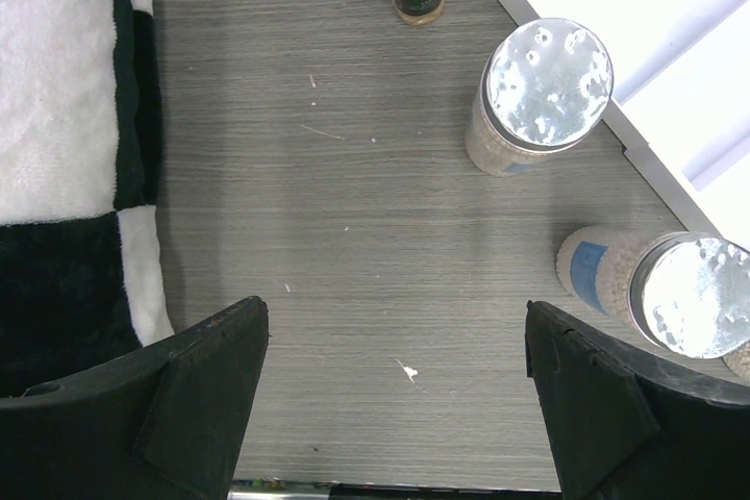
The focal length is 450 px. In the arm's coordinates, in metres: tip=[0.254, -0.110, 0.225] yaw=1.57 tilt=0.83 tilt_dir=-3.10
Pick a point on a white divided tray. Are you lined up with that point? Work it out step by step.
White divided tray: at (726, 111)
Where the gripper would land if lowered straight down: (412, 262)
Gap right in the image ~ 0.232 m
Gap up in the image ~ 0.113 m
Image right, in the arm's axes = (cos(yaw), sin(yaw)) = (cos(1.57), sin(1.57)) = (0.001, 1.000)
Image up, in the arm's axes = (-sin(yaw), cos(yaw)) = (-1.000, 0.001)
Move = gap right * image right + gap up * image up = 0.232 * (0.001, 1.000) + 0.113 * (-1.000, 0.001) = (-0.113, 0.232) m
New position = tip + move = (0.254, -0.110) + (-0.113, 0.232) = (0.141, 0.122) m
Length of the move = sqrt((-0.113)**2 + 0.232**2) = 0.258 m
Lined up (within 0.02 m)? 0.258 >= 0.02, so no
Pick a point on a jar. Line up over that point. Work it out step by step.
Jar: at (674, 281)
Where the gripper would land if lowered straight down: (412, 262)
Gap right in the image ~ 0.122 m
Gap up in the image ~ 0.002 m
Image right, in the arm's axes = (cos(yaw), sin(yaw)) = (cos(1.57), sin(1.57)) = (0.001, 1.000)
Image up, in the arm's axes = (-sin(yaw), cos(yaw)) = (-1.000, 0.001)
Move = gap right * image right + gap up * image up = 0.122 * (0.001, 1.000) + 0.002 * (-1.000, 0.001) = (-0.002, 0.122) m
New position = tip + move = (0.254, -0.110) + (-0.002, 0.122) = (0.252, 0.012) m
Length of the move = sqrt((-0.002)**2 + 0.122**2) = 0.122 m
Lined up before moving (within 0.02 m)? 0.122 >= 0.02, so no
